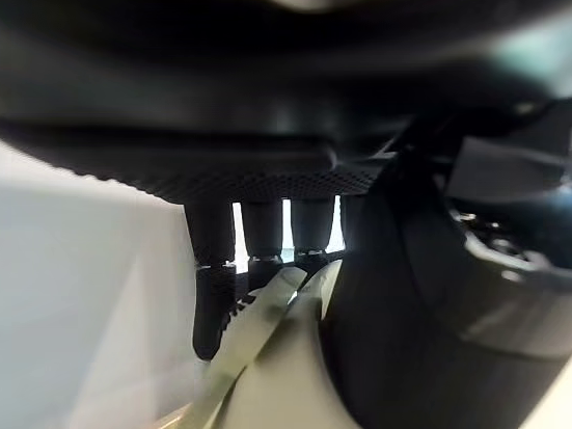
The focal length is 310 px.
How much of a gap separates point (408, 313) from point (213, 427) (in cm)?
7.2

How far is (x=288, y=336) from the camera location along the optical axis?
3.53 inches

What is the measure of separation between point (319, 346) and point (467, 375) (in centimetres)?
3.5

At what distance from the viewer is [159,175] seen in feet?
0.231

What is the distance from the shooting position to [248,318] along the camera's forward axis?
0.329 ft

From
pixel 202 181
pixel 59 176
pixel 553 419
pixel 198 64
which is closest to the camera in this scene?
pixel 198 64

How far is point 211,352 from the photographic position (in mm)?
135

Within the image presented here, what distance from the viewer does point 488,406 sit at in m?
0.062

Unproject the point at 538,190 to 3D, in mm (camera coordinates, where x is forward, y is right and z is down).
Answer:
(58, 47, -4)

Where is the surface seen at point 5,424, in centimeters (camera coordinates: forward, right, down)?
(14.1, -12.8, 9.6)

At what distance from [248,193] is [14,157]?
141 millimetres

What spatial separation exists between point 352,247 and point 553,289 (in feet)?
0.125

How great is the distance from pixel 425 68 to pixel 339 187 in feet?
0.144

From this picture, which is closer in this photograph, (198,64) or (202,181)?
(198,64)

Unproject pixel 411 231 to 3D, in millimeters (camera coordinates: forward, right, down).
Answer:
(60, 24, 3)

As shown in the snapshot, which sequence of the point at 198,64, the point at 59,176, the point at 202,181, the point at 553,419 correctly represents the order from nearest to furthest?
the point at 198,64 → the point at 202,181 → the point at 553,419 → the point at 59,176

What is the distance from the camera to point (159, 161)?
0.062m

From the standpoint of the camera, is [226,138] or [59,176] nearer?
[226,138]

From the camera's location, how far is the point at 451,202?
2.22 inches

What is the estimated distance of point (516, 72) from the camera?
47 mm

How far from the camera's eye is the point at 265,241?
0.130 m

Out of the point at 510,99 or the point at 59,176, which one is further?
the point at 59,176

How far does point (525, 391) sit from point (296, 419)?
0.052 meters
